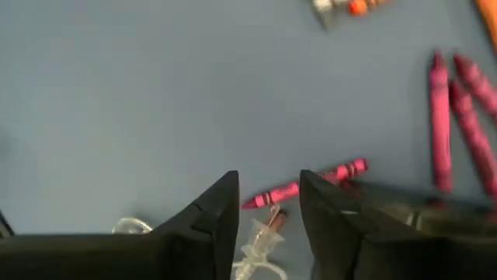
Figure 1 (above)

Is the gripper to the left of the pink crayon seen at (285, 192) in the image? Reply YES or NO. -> YES
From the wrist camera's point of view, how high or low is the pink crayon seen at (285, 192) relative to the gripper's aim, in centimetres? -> 4.5 centimetres down
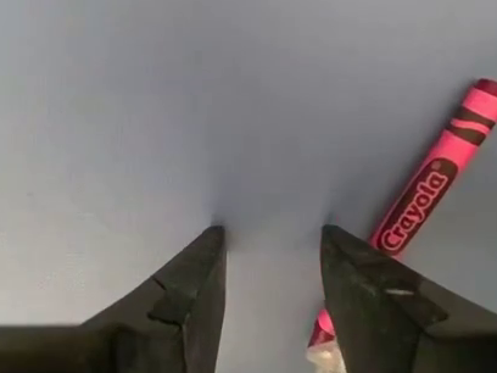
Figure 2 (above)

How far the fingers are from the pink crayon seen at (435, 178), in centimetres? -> 4.3 centimetres
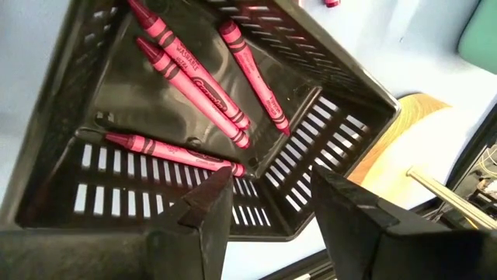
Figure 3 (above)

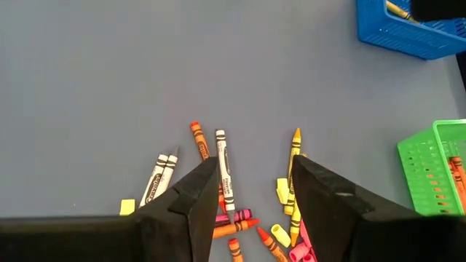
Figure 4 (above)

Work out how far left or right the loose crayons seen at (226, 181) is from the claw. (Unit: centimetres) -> 1.6 centimetres to the left
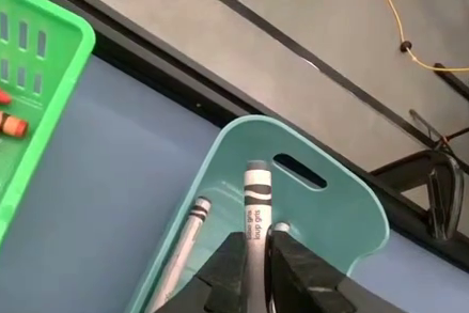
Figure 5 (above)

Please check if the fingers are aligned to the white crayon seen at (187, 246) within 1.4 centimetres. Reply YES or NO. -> NO
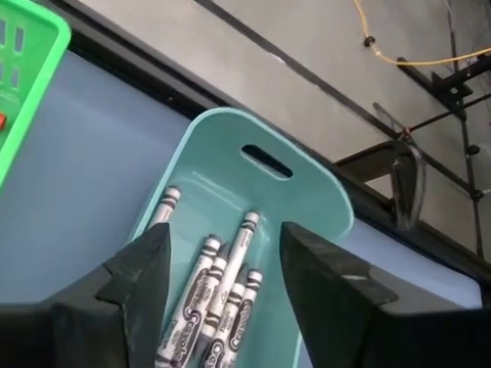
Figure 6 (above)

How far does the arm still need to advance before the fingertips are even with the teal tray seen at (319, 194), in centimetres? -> 7.3 centimetres
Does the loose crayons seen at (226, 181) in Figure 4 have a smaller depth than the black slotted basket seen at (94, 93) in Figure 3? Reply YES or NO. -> NO
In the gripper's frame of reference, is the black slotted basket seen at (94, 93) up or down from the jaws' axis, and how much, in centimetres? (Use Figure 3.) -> 3.4 centimetres up
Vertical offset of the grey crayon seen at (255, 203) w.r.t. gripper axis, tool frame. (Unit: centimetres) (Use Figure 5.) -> 1.6 centimetres up
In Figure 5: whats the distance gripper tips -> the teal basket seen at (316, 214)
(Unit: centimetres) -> 9.7 centimetres
